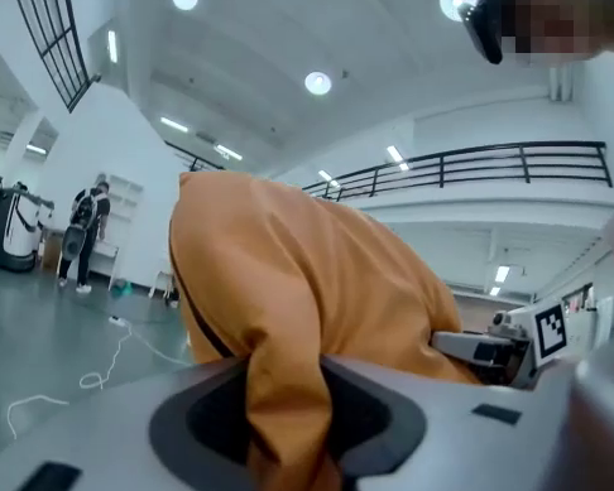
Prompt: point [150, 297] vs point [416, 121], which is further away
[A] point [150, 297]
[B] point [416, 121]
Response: [B] point [416, 121]

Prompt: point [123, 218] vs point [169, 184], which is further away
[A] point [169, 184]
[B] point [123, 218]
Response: [A] point [169, 184]

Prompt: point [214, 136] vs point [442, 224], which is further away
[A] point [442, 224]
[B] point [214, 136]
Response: [B] point [214, 136]

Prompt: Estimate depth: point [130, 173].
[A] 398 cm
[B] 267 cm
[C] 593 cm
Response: [B] 267 cm

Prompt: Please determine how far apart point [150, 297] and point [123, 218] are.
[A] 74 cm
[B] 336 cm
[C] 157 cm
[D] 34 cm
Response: [C] 157 cm

